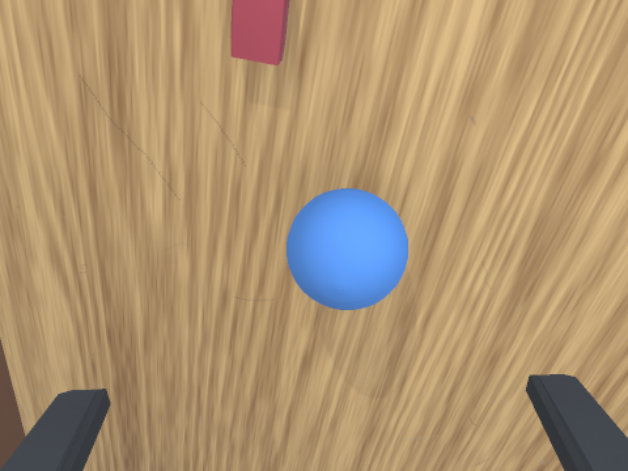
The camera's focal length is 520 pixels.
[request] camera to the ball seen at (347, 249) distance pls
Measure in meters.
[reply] Its depth is about 0.162 m.
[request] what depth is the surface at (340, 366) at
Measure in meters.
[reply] About 0.247 m.
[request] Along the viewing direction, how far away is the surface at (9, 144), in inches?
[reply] Looks like 8.2 in.
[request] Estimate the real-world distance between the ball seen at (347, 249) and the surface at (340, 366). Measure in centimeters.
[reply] Somewhere around 10.3 cm.
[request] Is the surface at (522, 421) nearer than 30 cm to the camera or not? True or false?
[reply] true
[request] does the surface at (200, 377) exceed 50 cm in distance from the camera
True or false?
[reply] false
